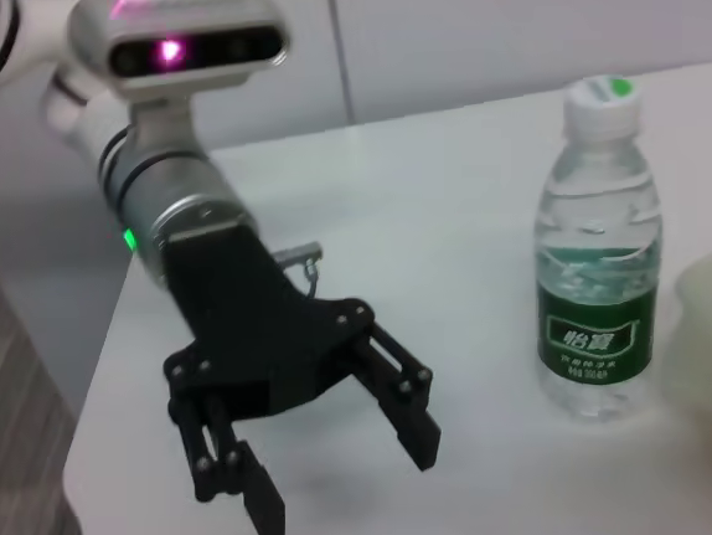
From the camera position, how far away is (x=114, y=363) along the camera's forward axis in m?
0.52

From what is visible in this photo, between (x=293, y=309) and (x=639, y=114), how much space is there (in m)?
0.17

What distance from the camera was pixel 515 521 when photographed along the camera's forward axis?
367mm

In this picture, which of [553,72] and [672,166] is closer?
[672,166]

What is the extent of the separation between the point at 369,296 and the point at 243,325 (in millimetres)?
233

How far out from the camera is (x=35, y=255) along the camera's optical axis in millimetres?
830

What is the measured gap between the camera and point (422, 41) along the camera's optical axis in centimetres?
74.0

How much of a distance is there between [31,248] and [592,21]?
24.70 inches

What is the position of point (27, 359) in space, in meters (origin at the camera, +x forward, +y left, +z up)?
(1.734, 0.741, -0.207)

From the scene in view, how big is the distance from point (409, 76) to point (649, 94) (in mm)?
232

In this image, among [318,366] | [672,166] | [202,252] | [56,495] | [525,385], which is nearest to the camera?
[318,366]

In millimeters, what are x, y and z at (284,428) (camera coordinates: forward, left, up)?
(442, 42, -94)

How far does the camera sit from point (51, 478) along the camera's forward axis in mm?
1433

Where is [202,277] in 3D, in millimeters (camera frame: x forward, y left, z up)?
(327, 66, -4)

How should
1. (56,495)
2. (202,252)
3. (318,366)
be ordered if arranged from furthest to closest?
(56,495) → (202,252) → (318,366)

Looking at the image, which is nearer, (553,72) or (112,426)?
(112,426)

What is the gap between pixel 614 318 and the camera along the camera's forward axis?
0.36 m

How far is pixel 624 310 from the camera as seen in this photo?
361 mm

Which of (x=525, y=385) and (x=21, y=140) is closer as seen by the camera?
(x=525, y=385)

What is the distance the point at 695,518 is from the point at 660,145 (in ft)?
1.23

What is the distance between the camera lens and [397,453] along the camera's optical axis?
41.2 cm

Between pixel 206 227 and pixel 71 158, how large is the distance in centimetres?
47.4

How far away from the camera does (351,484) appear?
0.40 m
